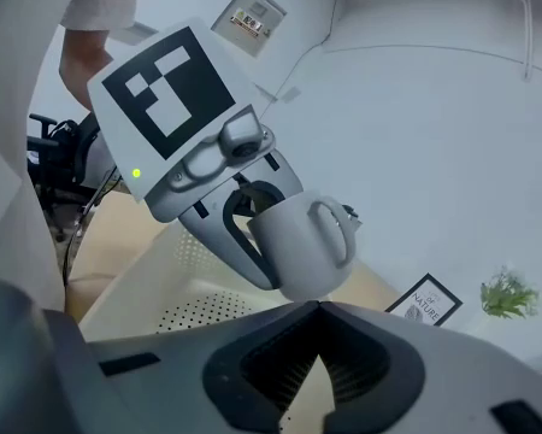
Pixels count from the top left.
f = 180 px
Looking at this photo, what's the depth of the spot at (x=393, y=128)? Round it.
82 cm
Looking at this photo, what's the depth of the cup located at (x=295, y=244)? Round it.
14 cm
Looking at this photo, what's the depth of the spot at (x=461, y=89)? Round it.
50 cm
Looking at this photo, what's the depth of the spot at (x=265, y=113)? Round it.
182 cm
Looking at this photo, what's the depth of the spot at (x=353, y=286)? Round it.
61 cm
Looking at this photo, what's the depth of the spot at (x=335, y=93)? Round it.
119 cm
